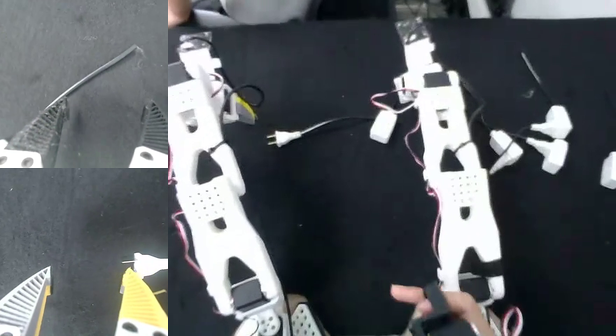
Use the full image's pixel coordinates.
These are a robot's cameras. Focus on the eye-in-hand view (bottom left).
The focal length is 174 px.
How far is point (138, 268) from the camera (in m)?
0.165
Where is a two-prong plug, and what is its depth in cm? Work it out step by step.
Position in the image: (152, 264)
Opposite edges: (148, 276), (151, 255)
Span in the image = sqrt((151 - 148)**2 + (276 - 255)**2) = 21 px
Real span ~ 2.0 cm
Distance from the camera = focal length * real span / span in the image = 174 * 2.0 / 21 = 16.6 cm
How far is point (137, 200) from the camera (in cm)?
14.9
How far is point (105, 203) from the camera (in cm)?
15.0
